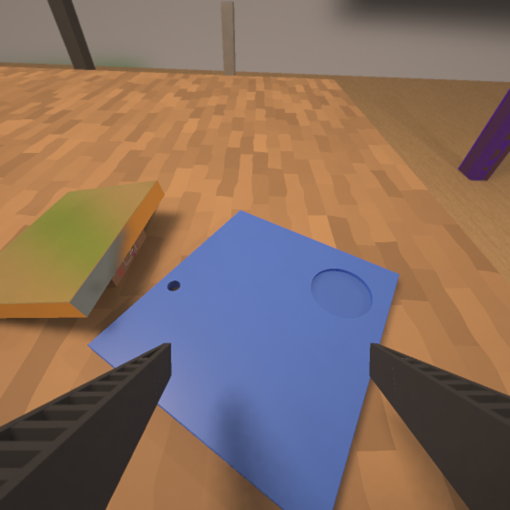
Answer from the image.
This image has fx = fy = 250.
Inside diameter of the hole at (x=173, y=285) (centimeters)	1 centimetre
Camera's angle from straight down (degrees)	44°
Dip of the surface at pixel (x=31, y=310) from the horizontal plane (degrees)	90°
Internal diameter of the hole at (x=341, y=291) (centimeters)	5 centimetres
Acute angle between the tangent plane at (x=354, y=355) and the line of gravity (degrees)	90°
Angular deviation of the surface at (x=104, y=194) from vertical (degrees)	78°
